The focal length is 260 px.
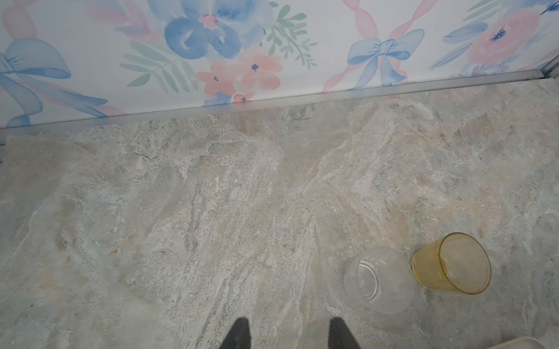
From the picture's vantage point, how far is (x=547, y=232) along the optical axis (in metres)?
0.426

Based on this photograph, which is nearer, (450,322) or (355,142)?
(450,322)

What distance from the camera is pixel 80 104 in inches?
16.76

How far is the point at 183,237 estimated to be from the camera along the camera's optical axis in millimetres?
373

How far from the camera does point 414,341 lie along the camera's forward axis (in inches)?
13.54

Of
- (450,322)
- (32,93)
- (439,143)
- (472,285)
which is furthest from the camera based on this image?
(439,143)

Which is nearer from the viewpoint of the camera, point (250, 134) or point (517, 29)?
point (250, 134)

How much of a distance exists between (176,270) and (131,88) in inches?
10.71

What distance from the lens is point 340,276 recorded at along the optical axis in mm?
370

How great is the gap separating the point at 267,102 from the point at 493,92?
49.9 centimetres

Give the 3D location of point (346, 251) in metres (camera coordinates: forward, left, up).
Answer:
(0.385, -0.103, -0.111)

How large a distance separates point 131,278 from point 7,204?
0.653 ft

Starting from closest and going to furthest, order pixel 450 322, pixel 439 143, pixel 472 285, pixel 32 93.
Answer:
1. pixel 472 285
2. pixel 450 322
3. pixel 32 93
4. pixel 439 143

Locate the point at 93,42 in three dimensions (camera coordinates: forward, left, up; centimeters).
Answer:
(34.9, 23.7, 15.9)

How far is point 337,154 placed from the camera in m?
0.450

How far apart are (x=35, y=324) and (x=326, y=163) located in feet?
1.429

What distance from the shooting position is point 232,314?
34.0 centimetres

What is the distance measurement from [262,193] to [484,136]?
0.458 m

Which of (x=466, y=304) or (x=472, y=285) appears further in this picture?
(x=466, y=304)

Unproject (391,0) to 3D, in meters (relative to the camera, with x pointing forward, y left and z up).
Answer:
(0.387, -0.171, 0.246)

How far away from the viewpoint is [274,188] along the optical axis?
0.415m

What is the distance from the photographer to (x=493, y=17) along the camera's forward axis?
17.90 inches

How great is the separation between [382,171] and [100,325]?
0.456m
